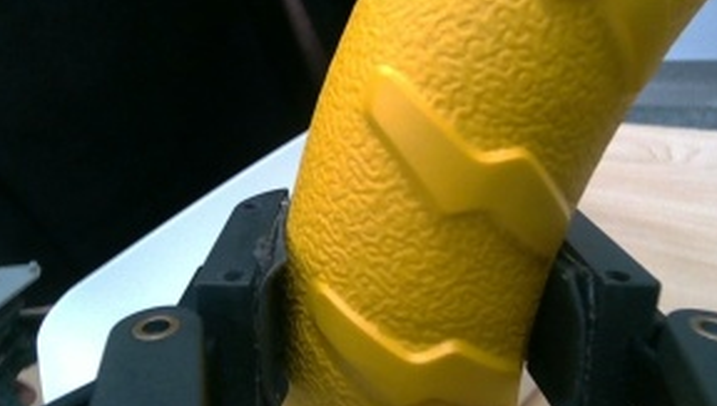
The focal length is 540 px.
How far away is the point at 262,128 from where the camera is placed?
1561 mm

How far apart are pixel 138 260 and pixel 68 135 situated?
1067 millimetres

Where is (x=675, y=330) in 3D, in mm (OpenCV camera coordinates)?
(38, 15, 65)

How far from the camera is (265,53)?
1527 mm

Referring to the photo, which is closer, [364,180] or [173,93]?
[364,180]

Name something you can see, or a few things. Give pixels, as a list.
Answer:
- yellow ring (439, 212)

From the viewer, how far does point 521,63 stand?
0.058m

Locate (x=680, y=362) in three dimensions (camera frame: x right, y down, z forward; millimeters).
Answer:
(37, 18, 61)

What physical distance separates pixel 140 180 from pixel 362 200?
1414 mm

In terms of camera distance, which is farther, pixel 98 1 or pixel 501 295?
pixel 98 1

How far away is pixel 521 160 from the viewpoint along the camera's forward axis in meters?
0.062

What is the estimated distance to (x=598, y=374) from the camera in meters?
0.071

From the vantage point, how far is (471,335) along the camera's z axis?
70 mm

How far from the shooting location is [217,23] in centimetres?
140.9

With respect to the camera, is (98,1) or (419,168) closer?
(419,168)

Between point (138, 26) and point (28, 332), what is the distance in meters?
1.071

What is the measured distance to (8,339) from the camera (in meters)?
0.360

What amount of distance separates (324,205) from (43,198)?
1379 mm
